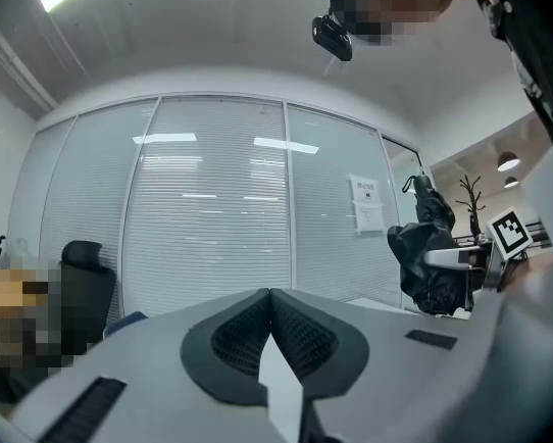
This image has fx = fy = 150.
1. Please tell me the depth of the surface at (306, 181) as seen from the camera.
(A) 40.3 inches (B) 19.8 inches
A
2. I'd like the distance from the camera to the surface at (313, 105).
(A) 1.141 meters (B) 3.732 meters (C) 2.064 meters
A
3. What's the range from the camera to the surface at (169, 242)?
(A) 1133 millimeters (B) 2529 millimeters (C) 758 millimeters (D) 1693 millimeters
C
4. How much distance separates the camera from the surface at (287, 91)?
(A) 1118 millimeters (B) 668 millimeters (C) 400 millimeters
A
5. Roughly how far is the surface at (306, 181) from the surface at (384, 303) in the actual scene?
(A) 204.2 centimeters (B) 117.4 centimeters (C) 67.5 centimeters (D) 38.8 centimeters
B
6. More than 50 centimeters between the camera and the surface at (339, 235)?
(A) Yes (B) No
A
